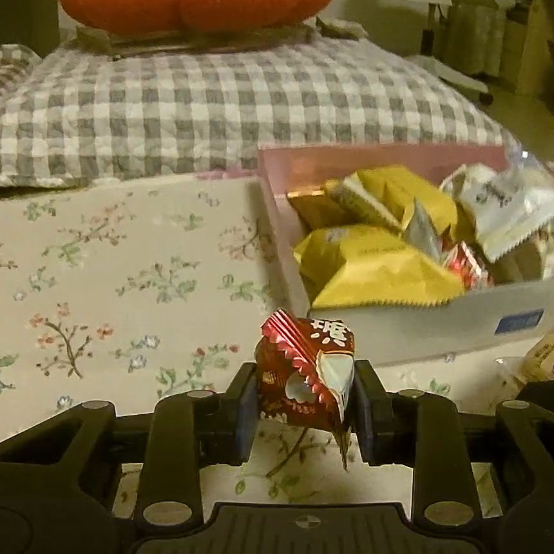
Prompt: I'd like to know the distance between the yellow snack packet at 353,264 and the pink-lined box at 392,334. Give it in mm. Answer in JSON.
Response: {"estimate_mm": 42}

Prompt: What length does the yellow snack packet at 353,264 have in mm? Answer in JSON.
Response: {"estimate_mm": 74}

